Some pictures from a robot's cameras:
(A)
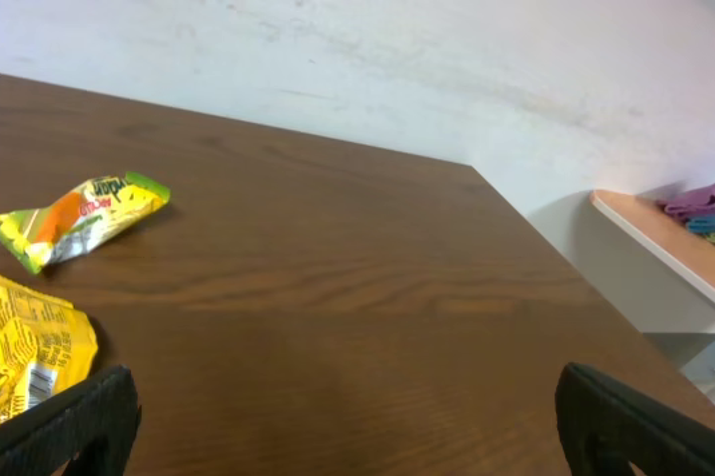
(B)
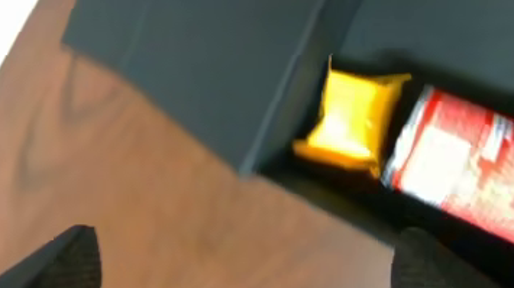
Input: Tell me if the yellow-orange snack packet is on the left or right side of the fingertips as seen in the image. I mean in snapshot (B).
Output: right
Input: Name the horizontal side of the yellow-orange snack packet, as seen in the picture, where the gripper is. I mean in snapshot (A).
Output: right
